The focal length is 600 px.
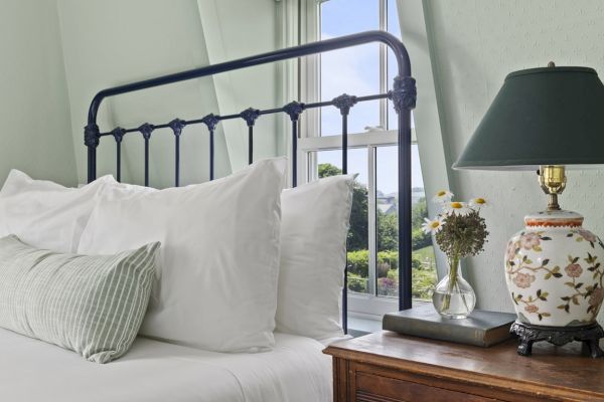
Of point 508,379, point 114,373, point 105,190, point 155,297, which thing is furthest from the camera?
point 105,190

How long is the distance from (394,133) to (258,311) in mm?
896

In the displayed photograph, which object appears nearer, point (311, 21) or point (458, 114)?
point (458, 114)

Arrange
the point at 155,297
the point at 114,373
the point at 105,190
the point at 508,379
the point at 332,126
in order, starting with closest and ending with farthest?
1. the point at 508,379
2. the point at 114,373
3. the point at 155,297
4. the point at 105,190
5. the point at 332,126

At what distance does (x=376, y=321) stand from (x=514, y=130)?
115cm

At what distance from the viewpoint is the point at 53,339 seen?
1456 mm

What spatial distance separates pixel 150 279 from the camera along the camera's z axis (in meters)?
1.45

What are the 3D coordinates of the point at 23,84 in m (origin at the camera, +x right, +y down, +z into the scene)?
(-1.18, -0.49, 2.56)

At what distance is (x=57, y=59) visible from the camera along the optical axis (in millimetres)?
2676

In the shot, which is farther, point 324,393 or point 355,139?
point 355,139

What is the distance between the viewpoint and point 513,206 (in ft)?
5.22

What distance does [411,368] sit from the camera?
1125 mm

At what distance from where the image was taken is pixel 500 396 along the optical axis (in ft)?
3.37

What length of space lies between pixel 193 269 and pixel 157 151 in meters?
1.22

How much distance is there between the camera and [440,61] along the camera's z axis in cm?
168

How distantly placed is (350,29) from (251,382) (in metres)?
1.42

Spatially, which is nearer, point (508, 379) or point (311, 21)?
point (508, 379)

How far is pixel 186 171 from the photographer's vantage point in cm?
249

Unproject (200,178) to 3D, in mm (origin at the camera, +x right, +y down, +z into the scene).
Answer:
(-414, -93, 2473)

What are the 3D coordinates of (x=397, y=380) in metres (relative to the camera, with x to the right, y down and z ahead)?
(0.18, 0.35, 1.16)

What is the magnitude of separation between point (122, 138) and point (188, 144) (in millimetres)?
334

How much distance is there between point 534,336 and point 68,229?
1401 mm

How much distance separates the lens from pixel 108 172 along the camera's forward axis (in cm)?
271
